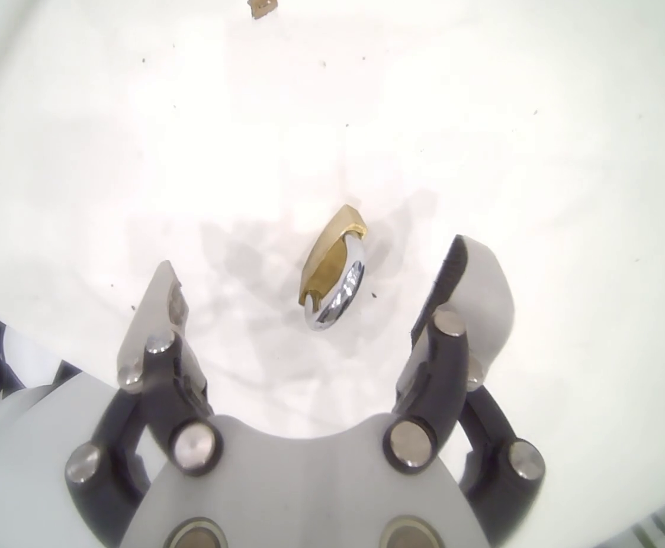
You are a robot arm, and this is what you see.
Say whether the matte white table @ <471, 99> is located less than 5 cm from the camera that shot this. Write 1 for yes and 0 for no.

0

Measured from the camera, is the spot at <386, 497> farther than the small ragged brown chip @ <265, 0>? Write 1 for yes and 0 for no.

0

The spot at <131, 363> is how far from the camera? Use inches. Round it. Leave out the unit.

3

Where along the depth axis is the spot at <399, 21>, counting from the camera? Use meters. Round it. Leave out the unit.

0.11

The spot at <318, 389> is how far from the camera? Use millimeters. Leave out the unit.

193

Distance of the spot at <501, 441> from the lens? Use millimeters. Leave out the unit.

75

